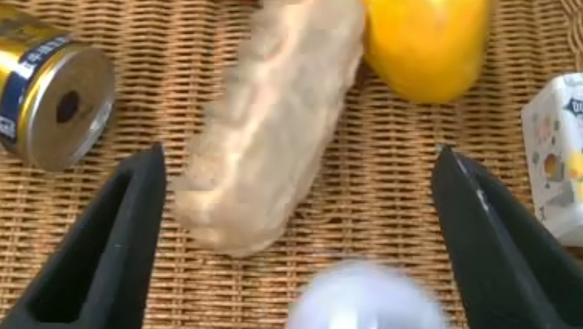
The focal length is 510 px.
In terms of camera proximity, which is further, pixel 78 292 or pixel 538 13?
pixel 538 13

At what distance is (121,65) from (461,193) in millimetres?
240

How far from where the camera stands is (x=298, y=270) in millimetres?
256

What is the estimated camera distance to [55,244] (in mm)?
250

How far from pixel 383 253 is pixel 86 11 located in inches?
9.10

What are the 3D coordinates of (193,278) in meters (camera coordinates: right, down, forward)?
(-0.050, 0.057, 0.249)

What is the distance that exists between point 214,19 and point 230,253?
0.502 ft

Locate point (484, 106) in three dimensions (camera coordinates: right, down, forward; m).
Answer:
(0.115, -0.034, 0.310)

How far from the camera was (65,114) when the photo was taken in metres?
0.234

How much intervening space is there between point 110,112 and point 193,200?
0.324 feet

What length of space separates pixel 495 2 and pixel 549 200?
0.149 meters

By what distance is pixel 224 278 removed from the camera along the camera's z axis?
0.250m

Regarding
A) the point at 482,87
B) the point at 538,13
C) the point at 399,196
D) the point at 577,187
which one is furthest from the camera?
the point at 538,13

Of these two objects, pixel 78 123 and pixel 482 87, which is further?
pixel 482 87

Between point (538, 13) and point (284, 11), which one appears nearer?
point (284, 11)

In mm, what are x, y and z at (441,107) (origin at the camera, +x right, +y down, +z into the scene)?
(88, -33, 307)

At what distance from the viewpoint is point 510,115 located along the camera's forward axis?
1.014 feet

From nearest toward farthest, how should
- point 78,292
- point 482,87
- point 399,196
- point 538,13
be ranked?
point 78,292, point 399,196, point 482,87, point 538,13

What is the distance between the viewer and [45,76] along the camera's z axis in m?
0.214

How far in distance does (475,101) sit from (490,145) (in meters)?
0.030

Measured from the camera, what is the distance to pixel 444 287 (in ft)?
0.851

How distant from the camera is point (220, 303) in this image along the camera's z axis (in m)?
0.244

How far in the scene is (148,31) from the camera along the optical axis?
1.013 ft
